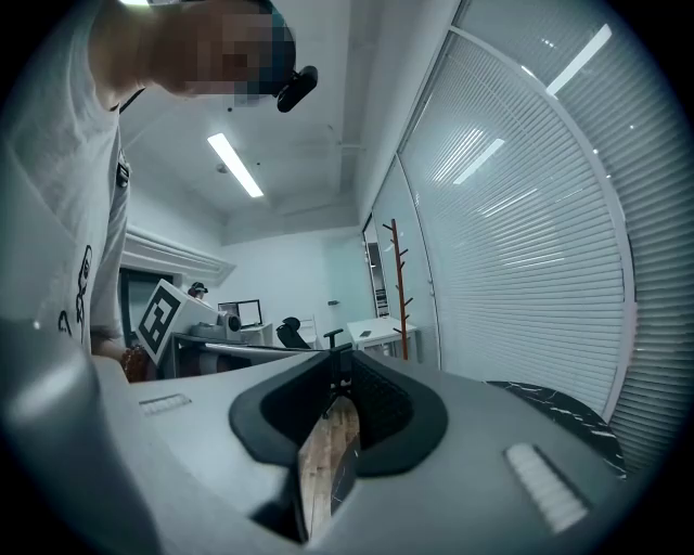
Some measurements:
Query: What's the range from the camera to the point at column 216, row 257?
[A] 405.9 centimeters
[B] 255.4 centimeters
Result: B
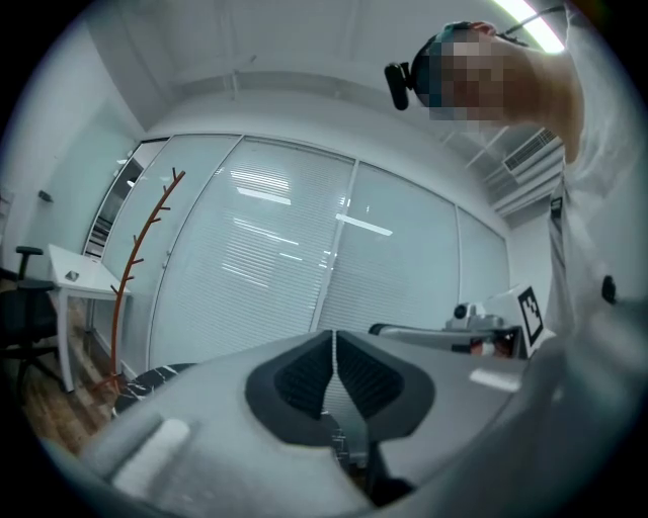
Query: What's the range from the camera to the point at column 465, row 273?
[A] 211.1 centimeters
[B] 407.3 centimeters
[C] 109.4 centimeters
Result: C
